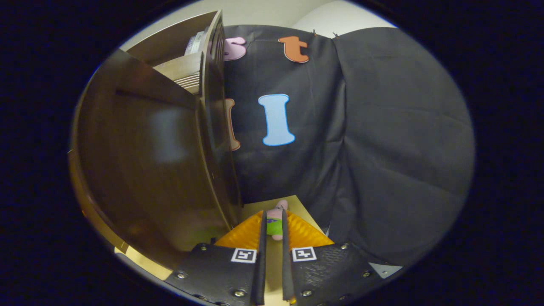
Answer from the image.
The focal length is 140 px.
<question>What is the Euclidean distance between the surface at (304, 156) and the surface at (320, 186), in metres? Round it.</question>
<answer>0.27 metres.</answer>
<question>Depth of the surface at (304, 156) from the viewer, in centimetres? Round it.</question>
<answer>71 centimetres.</answer>
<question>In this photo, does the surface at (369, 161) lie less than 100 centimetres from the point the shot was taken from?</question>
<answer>Yes.</answer>
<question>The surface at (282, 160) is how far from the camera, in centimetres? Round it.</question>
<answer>70 centimetres.</answer>
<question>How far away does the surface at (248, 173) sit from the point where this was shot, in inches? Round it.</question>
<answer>27 inches.</answer>
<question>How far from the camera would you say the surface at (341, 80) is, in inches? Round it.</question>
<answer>25 inches.</answer>
